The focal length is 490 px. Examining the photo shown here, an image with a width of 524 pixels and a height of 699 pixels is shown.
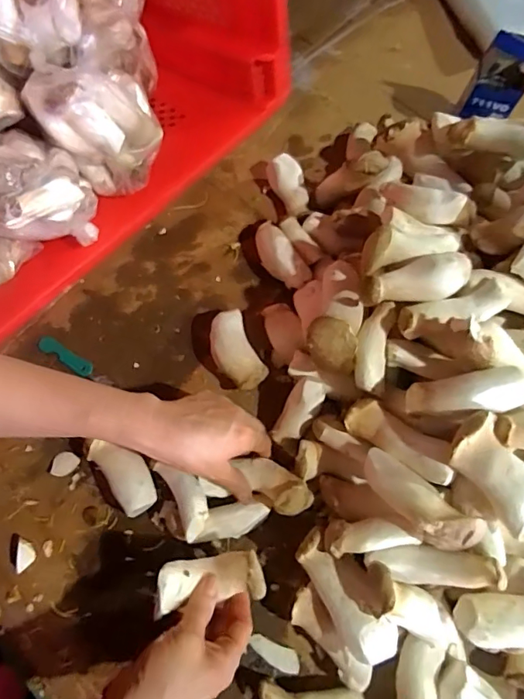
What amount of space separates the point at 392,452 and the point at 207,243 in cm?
34.6

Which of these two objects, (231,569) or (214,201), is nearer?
(231,569)

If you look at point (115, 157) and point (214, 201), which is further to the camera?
point (214, 201)

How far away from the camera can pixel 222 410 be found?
0.44 metres

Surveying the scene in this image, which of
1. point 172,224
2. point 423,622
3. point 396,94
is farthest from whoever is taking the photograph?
point 396,94

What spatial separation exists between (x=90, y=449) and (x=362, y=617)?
29.0 cm

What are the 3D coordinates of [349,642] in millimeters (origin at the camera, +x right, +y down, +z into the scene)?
(70, 243, 408)

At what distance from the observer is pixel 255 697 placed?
43.2 cm

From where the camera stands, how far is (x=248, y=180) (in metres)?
0.67

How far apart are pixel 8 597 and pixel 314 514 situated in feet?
1.00

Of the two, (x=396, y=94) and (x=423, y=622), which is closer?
(x=423, y=622)

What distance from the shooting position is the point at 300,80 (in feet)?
2.48

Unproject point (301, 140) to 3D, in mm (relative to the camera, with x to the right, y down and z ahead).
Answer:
(52, -299, 708)

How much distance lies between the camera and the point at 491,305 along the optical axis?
1.505 ft

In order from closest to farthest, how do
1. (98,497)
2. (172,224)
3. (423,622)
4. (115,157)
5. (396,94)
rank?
(423,622) < (98,497) < (115,157) < (172,224) < (396,94)

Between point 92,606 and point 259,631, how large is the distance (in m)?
0.16

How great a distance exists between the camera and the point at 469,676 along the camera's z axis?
1.369 ft

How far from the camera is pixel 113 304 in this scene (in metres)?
0.58

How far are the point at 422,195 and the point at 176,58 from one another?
1.471 ft

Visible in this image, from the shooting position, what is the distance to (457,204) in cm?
49.7

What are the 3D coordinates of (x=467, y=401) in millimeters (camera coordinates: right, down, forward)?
(169, 45, 417)

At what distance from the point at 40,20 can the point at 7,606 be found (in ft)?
2.01

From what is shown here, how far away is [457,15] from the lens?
2.738ft
